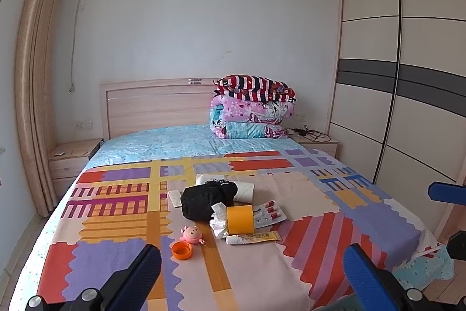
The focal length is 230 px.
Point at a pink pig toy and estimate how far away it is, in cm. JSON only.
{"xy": [192, 235], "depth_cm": 33.0}
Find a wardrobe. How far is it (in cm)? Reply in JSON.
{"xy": [406, 79], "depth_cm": 147.6}
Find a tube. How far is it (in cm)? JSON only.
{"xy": [253, 238], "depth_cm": 36.2}
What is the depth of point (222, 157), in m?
0.648
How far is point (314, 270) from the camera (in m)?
0.314
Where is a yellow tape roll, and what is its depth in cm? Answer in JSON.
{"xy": [241, 220], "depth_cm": 34.7}
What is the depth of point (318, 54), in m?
2.111
